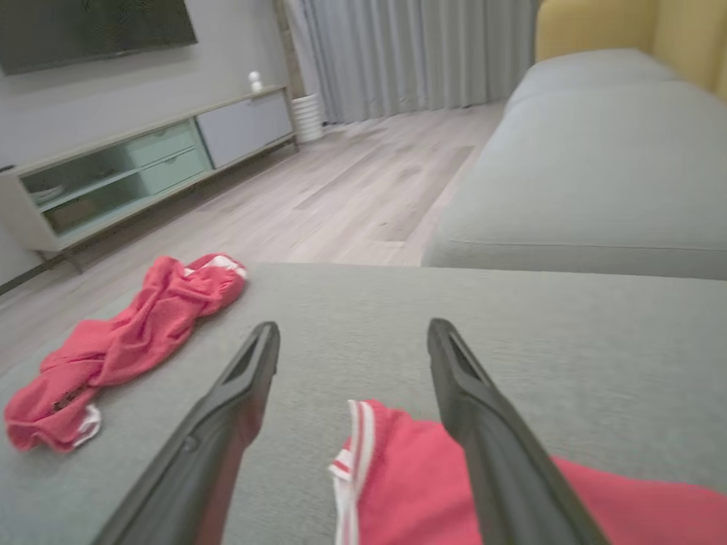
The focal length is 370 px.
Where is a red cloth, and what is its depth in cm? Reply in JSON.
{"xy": [117, 347], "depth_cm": 35.5}
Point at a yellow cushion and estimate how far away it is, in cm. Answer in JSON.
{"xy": [692, 20], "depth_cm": 129.4}
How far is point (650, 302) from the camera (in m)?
0.31
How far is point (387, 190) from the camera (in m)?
1.88
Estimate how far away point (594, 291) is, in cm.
33.6
